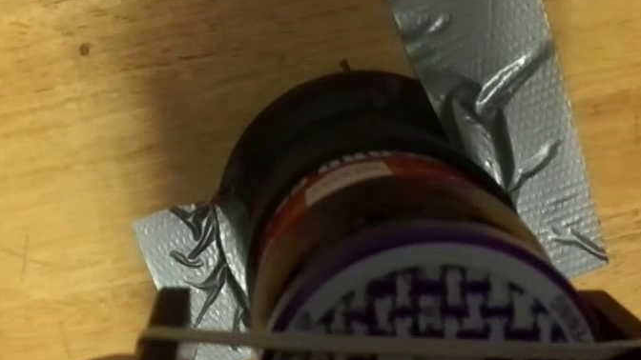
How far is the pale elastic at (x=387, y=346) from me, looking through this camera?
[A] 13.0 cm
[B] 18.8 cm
A
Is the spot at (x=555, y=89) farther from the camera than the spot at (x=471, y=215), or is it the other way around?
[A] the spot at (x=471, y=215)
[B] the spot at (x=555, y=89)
B
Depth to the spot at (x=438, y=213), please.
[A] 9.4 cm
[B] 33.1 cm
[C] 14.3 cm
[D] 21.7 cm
C
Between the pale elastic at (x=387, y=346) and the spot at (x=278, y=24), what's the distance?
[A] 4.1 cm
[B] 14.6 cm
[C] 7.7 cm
B
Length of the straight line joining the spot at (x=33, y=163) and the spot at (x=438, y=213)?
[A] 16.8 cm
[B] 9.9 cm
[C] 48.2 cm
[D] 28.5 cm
A
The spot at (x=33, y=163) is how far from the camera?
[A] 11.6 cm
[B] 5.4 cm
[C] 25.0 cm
C
